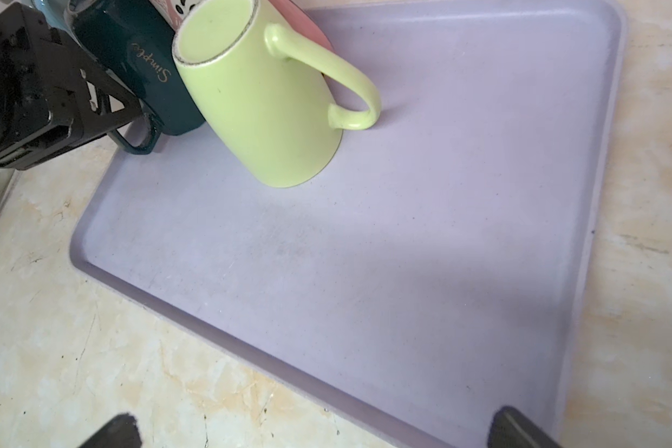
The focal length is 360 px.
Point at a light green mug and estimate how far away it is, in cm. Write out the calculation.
Position in the image: (250, 67)
Edges: (213, 129), (311, 41)
Size in the image = √((311 - 213)² + (129 - 41)²) = 132 px
Actual size ≈ 8.0 cm
Distance from the camera = focal length × actual size / size in the image = 360 × 8.0 / 132 = 21.8 cm
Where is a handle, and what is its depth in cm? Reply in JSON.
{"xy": [286, 44], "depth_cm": 19.9}
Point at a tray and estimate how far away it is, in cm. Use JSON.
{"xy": [391, 281], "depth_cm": 21.8}
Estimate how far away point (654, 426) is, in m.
0.153
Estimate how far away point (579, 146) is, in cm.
20.5
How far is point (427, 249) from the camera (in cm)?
21.6
